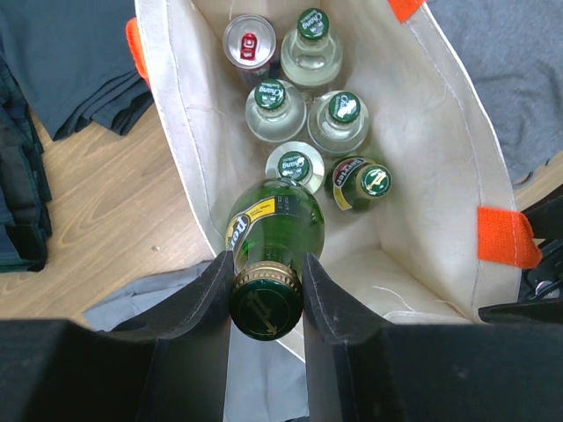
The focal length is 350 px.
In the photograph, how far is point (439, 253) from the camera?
288 mm

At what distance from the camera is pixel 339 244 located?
1.528 ft

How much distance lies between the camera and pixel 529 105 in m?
0.41

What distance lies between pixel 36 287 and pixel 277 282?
539 mm

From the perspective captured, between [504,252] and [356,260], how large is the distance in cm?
19.3

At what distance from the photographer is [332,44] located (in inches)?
13.07

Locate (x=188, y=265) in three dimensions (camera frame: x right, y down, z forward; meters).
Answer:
(-0.132, 0.071, 0.480)

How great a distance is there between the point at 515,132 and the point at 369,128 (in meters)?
0.20

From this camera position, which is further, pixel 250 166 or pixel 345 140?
pixel 250 166

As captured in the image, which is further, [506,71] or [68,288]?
[68,288]

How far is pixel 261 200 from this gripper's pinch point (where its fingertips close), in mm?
55

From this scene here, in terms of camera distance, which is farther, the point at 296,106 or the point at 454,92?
the point at 296,106

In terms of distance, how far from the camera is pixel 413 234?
1.076ft

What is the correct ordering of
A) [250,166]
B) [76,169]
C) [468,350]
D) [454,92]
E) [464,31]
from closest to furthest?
[468,350]
[454,92]
[250,166]
[464,31]
[76,169]

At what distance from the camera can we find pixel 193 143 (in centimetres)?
23.4

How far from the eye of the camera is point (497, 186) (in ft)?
0.77

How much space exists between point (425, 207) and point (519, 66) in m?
0.25

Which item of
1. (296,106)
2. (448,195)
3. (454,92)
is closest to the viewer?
(454,92)

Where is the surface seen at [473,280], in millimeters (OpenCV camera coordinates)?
(143, 49, 256)

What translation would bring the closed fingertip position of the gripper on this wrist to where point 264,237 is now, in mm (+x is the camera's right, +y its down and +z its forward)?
(-3, -8, 20)

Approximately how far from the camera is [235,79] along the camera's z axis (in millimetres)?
391

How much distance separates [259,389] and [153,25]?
0.779ft

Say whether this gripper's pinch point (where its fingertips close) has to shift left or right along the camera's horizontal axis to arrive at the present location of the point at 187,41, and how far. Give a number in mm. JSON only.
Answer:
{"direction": "left", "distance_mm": 63}

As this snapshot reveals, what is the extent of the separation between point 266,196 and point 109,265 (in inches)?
15.20

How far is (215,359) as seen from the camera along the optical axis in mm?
46

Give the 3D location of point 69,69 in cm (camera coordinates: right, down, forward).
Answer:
(-28.3, -19.3, 45.1)

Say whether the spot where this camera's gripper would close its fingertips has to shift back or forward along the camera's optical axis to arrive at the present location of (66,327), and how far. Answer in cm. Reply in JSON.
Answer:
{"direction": "back", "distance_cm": 11.5}
